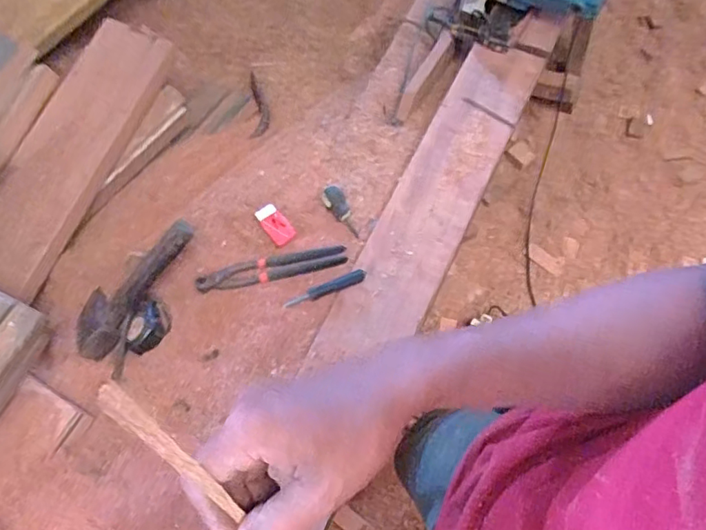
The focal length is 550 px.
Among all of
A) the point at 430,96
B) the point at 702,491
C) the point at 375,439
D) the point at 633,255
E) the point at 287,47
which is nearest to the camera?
the point at 702,491

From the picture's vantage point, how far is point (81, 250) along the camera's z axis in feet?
2.91

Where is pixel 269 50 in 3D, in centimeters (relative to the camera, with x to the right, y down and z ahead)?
(-19.0, -49.0, 126.7)

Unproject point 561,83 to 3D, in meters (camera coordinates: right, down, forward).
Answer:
(0.665, -0.577, 1.766)

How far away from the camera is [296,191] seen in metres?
0.92

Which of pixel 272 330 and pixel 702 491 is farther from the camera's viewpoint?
pixel 272 330

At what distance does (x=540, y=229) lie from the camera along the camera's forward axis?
170.3 cm

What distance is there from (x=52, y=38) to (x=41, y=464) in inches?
30.84

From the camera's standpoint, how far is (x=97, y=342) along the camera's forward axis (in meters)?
0.79

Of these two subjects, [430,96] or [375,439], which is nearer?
[375,439]

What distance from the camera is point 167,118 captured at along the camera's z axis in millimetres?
994

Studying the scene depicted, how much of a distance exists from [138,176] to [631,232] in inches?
57.02

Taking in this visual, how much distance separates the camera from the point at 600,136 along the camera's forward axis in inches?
73.70

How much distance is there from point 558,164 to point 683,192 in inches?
15.79

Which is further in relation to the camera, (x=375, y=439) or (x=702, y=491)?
(x=375, y=439)

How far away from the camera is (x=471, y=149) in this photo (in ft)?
2.98

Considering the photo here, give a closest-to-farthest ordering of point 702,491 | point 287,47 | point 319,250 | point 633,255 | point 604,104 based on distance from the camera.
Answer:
point 702,491 → point 319,250 → point 287,47 → point 633,255 → point 604,104

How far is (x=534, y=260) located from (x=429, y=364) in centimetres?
144.7

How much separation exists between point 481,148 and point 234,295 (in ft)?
1.51

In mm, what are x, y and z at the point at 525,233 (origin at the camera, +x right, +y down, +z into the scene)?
(540, -98, 1732)

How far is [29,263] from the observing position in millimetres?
831

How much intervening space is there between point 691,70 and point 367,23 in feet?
4.57

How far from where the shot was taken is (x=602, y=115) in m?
1.89
